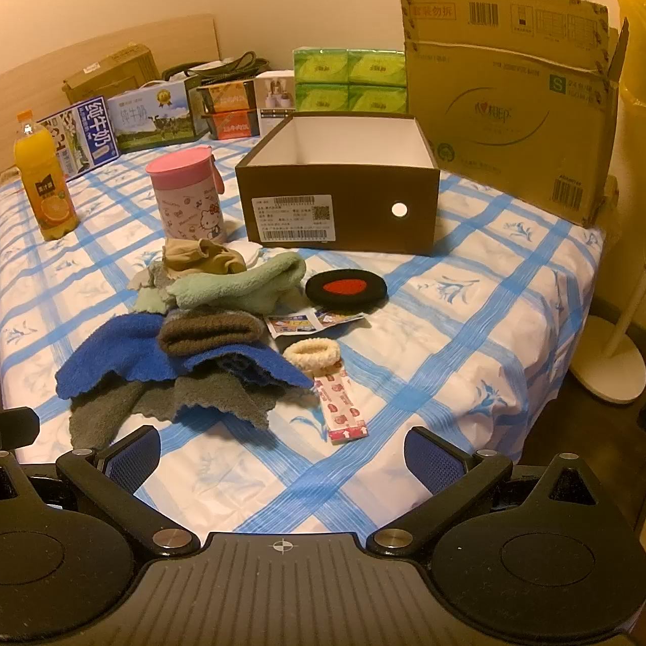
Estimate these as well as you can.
Dragging both straight at the camera, does the orange juice bottle near (35, 152) reach it after the cream scrunchie? Return JSON. -> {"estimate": "yes"}
To swap the orange juice bottle near (35, 152) and the cream scrunchie, which way should someone at the camera slide the cream scrunchie, right or left? Return JSON. -> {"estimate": "left"}
If the cream scrunchie started tipping sideways toward the orange juice bottle near (35, 152), which side of the cream scrunchie, right or left as the camera sees it, would need a brace? Return JSON. -> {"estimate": "left"}
From a fixed spot the same distance from both, which of the cream scrunchie or the orange juice bottle near (35, 152) would need more zoom to fill the frame? Return JSON. -> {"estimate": "the cream scrunchie"}
Rotating the picture 90 degrees counterclockwise, which would sit farther right, the orange juice bottle near (35, 152) or the cream scrunchie? Return JSON. -> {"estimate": "the cream scrunchie"}
